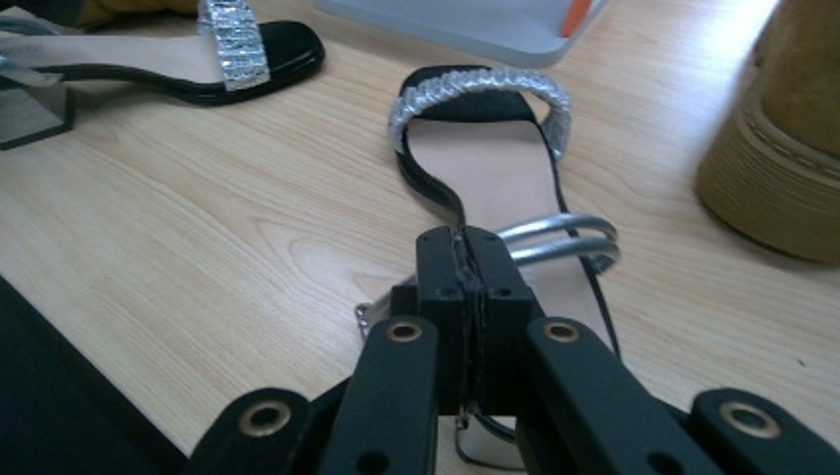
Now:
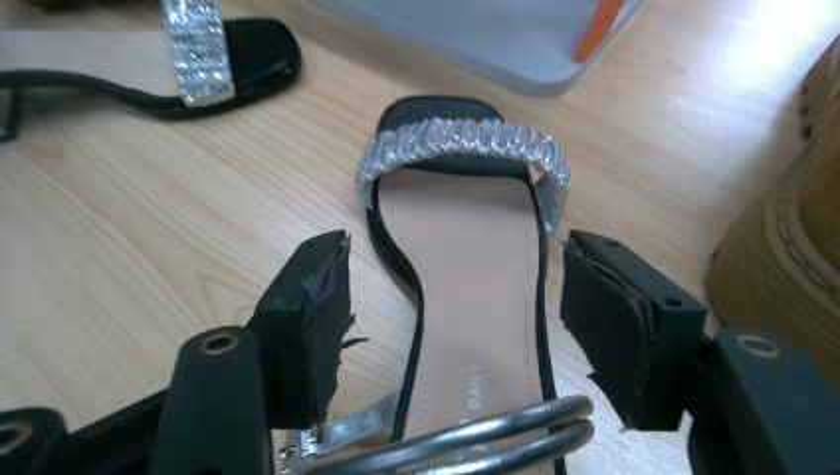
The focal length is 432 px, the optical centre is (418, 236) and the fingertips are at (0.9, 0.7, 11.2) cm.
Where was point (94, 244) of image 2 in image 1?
[153, 203]
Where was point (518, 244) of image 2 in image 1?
[533, 166]
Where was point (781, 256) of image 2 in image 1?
[752, 140]
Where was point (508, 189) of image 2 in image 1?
[519, 128]
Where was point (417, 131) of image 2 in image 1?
[439, 80]
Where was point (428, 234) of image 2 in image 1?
[457, 165]
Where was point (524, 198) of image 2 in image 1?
[533, 134]
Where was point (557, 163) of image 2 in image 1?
[560, 92]
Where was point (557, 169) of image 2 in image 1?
[560, 97]
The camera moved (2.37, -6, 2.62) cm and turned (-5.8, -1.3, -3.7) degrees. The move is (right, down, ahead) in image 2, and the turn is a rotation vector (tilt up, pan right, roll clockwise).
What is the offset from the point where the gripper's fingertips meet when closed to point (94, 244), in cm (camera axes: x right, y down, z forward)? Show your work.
Same point in image 1: (153, 203)
Lens distortion: small
Corrected for the turn = (153, 203) rotated by (5.8, 1.3, 3.7) degrees = (167, 142)
Shift in y = 142 - 244 = -102 px
Pixels from centre = 142 - 236 = -94 px
Depth = (focal length · move down - pixels from centre · move ahead) / shift = (432 · (-6) - (-94) · 2.62) / (-102) = (-2592 - (-246.28)) / (-102) = -2345.72 / (-102) = 23.0 cm
Right of the camera ≈ -17.5 cm
Down from the camera ≈ 0.4 cm
Offset = (right, down, depth) - fingertips = (-17.5, 0.4, 23.0) - (0.9, 0.7, 11.2) = (-18.4, -0.3, 11.8) cm
Between the fingers? no
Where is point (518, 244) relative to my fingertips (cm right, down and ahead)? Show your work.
Same point in image 1: (533, 166)
Lens distortion: small
Corrected for the turn = (533, 166) rotated by (5.8, 1.3, 3.7) degrees = (552, 128)
Shift in y = 128 - 244 = -116 px
Pixels from centre = 128 - 236 = -108 px
Depth = (focal length · move down - pixels from centre · move ahead) / shift = (432 · (-6) - (-108) · 2.62) / (-116) = (-2592 - (-282.96)) / (-116) = -2309.04 / (-116) = 19.9 cm
Right of the camera = (x - centre x) · depth / focal length = (518 - 418) · 19.9 / 432 = 4.6 cm
Down from the camera = (y - centre y) · depth / focal length = (244 - 236) · 19.9 / 432 = 0.4 cm
Offset = (right, down, depth) - fingertips = (4.6, 0.4, 19.9) - (0.9, 0.7, 11.2) = (3.7, -0.3, 8.7) cm
Between the fingers? no
